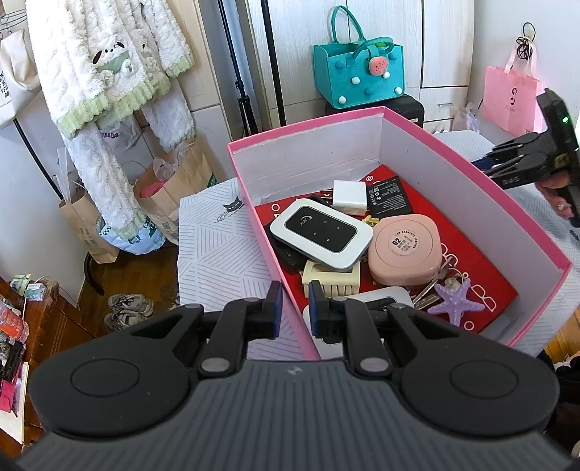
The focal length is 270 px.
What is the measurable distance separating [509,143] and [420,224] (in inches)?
9.28

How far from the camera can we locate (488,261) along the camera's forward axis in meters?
0.227

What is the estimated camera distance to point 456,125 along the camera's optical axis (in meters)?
1.211

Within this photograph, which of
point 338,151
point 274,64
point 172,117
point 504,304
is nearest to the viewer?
point 504,304

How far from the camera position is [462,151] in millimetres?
427

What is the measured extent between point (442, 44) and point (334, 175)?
1.140m

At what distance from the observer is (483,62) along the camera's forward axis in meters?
0.915

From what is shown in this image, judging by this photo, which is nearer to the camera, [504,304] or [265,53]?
[504,304]

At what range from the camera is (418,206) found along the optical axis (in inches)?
11.93

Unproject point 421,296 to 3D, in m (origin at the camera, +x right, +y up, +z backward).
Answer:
(0.119, -0.067, -0.225)

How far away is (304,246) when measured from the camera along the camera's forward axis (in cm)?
26.3

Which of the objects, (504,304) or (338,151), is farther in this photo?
(338,151)

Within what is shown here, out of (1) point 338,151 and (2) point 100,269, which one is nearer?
(1) point 338,151

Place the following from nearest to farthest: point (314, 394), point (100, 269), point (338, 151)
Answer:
point (314, 394) < point (338, 151) < point (100, 269)

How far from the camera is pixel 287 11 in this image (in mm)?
733

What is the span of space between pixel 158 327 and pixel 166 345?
0.015 m

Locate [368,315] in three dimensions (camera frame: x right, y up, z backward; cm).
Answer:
(2.7, -3.2, -8.9)

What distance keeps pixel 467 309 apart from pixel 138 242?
1.079 metres

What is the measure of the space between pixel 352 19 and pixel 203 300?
1.034m

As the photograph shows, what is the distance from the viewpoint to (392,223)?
26.6 centimetres

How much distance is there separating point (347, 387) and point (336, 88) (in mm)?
909

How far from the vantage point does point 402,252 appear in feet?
0.793

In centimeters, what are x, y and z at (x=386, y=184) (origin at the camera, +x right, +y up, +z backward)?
(12.3, 5.1, -33.7)
